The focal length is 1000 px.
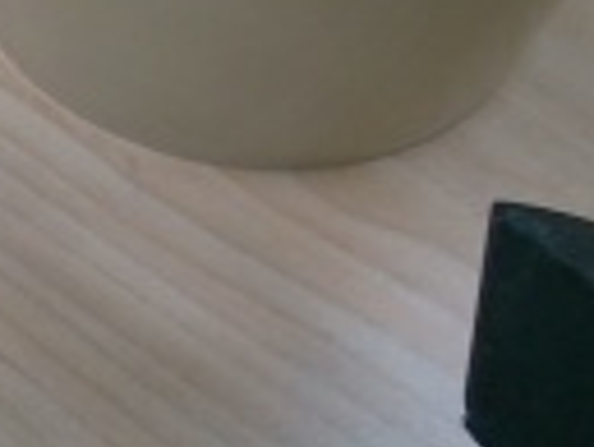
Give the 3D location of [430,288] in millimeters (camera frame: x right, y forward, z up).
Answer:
(23, 199, -12)

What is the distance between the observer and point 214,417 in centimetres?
17.7

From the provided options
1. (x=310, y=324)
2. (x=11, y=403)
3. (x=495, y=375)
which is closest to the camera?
(x=495, y=375)

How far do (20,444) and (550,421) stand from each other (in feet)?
0.33

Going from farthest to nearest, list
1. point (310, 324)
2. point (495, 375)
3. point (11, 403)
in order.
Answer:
point (310, 324), point (11, 403), point (495, 375)

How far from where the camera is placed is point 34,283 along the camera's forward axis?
0.592 ft

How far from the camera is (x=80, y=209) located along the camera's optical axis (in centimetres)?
19.0

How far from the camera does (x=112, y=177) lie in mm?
195

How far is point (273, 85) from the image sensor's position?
17.9cm

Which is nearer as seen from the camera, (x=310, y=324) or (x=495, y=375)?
(x=495, y=375)

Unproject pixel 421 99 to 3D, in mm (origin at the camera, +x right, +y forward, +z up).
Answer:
(22, 196, 23)

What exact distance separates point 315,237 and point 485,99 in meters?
0.05

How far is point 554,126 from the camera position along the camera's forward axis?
225mm

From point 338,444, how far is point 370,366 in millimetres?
16

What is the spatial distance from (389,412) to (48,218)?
0.07 metres

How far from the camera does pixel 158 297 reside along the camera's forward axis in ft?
0.61

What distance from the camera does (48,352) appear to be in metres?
0.17

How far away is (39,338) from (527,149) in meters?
0.11

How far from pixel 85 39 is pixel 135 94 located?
1.4 cm

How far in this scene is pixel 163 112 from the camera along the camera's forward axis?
18.9cm

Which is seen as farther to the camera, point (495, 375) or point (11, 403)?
point (11, 403)

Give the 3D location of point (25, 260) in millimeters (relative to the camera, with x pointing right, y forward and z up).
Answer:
(-50, 182, -7)
